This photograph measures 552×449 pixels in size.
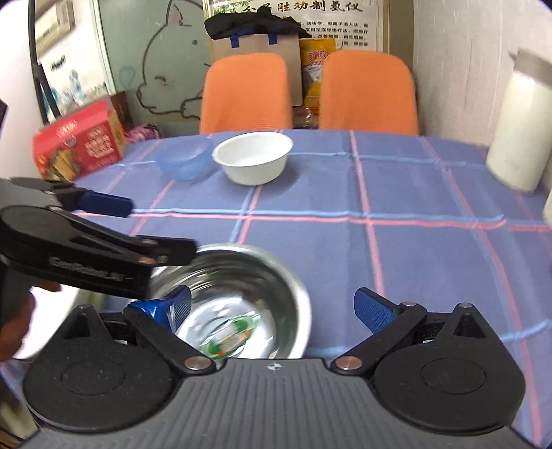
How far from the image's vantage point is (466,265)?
22.5 cm

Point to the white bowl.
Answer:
(254, 157)

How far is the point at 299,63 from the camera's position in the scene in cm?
99.0

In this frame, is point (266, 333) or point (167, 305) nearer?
point (167, 305)

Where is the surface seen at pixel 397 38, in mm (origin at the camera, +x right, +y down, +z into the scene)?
(615, -952, 940)

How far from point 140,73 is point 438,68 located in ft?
5.49

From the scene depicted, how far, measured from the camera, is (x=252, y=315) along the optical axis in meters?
0.21

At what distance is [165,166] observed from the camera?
0.38 m

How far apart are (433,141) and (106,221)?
63.5cm

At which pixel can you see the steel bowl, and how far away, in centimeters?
(248, 283), 20.9 centimeters

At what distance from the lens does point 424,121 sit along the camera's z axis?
976 mm

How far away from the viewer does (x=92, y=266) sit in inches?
3.58

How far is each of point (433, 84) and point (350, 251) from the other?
1019mm

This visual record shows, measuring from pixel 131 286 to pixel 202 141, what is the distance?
473 millimetres

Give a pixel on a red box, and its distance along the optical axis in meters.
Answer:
(79, 145), 0.438 meters

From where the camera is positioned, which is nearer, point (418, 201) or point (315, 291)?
point (315, 291)

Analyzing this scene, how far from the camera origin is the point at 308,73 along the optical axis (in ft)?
3.53

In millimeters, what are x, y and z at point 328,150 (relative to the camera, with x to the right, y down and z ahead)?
(91, -134, 434)

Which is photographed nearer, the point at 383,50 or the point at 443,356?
the point at 443,356

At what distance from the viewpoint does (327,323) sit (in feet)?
0.67
